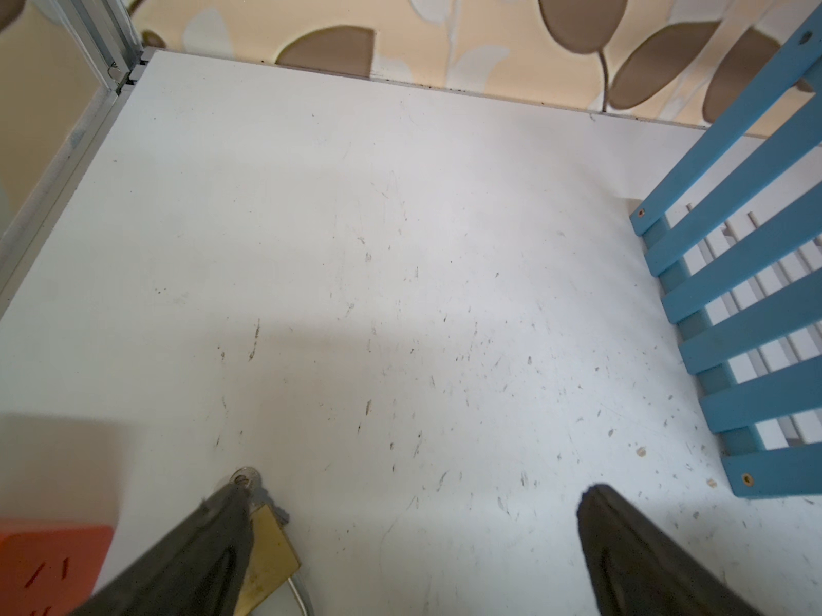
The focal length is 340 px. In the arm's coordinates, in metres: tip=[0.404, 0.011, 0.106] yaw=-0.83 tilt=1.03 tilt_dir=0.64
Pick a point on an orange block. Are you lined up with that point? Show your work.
Orange block: pixel (20, 568)
Where the gripper would land if lowered straight down: (389, 514)
Error right in the picture ≈ -0.125 m
Error up in the picture ≈ -0.016 m
Picture right, in the arm's axes = (cos(yaw), sin(yaw)) = (cos(-0.83), sin(-0.83)) = (0.675, -0.738)
Picture up, in the arm's axes = (-sin(yaw), cos(yaw)) = (0.738, 0.675)
Move = error right × picture right + error up × picture up = -0.125 × (0.675, -0.738) + (-0.016) × (0.738, 0.675) = (-0.096, 0.081) m
Target = tip + move = (0.404, 0.011) + (-0.096, 0.081) = (0.308, 0.092) m
Distance to move = √((-0.096)² + 0.081²) = 0.126 m
Lined up (within 0.02 m)? 0.126 ≥ 0.02, so no
